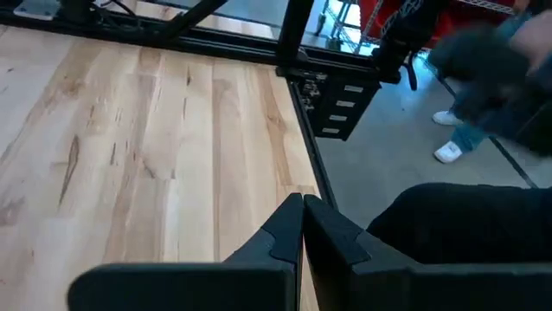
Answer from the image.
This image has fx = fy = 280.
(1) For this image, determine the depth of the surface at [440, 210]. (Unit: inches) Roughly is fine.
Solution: Approximately 23 inches.
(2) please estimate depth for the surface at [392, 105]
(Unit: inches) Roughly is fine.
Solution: It's about 80 inches away.
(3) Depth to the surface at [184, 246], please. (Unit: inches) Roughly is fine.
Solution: Maybe 11 inches.
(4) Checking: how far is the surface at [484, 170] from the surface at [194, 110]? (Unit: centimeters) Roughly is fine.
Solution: Close to 203 centimeters.
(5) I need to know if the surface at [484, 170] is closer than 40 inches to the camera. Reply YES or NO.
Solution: NO
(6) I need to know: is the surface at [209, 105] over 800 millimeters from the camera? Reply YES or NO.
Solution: NO
